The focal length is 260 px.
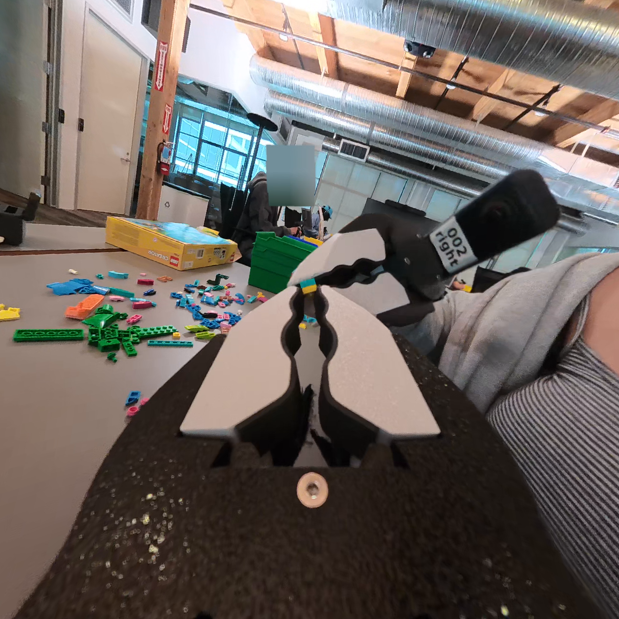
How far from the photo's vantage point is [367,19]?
7.130ft

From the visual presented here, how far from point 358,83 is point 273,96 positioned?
4.932ft

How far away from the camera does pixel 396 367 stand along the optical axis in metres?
0.081

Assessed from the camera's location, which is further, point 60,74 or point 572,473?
point 60,74

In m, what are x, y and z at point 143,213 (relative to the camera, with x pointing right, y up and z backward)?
(-2.105, 1.209, -3.299)

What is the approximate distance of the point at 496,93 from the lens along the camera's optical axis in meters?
3.508

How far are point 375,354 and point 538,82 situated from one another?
4.900 m

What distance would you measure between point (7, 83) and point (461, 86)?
5.491 meters

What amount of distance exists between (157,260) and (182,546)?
2.080 feet

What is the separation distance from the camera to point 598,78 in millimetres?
2020

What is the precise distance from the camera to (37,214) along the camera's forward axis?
292.6 centimetres

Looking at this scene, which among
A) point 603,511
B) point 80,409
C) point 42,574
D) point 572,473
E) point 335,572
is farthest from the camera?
point 80,409

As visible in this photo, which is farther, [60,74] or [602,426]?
[60,74]

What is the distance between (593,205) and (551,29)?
3.400m

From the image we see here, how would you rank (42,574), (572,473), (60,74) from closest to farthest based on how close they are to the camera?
(42,574)
(572,473)
(60,74)

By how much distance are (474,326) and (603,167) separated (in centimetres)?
552.2

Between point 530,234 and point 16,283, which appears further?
point 16,283

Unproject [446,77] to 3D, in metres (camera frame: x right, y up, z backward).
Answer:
(1.925, 3.251, -3.654)

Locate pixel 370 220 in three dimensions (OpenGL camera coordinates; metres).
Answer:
(0.046, 0.068, -0.198)

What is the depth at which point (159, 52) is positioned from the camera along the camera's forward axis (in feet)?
9.239

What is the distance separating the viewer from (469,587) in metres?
0.039

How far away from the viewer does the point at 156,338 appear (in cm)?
31.2

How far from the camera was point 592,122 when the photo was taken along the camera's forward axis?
325.3cm
